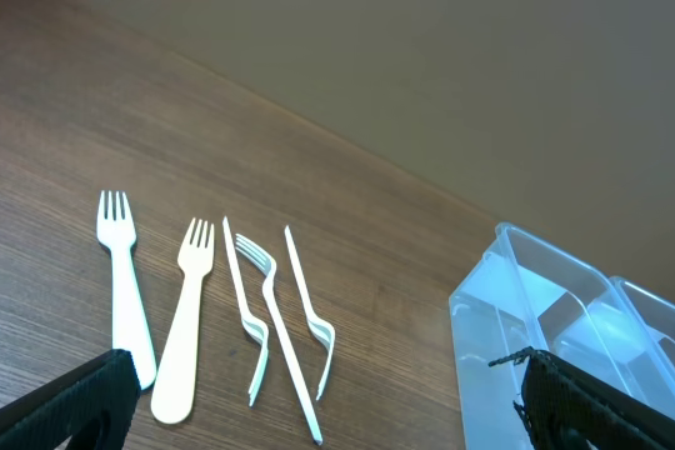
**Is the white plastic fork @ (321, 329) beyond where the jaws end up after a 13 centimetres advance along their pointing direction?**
Yes.

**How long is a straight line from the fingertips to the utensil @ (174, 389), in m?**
Approximately 0.176 metres.

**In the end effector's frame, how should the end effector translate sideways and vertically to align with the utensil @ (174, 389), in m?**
Left: 0.091 metres / down: 0.115 metres.

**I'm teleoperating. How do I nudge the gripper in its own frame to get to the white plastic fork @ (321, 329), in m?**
Left: 0.008 metres / down: 0.137 metres / forward: 0.175 metres.

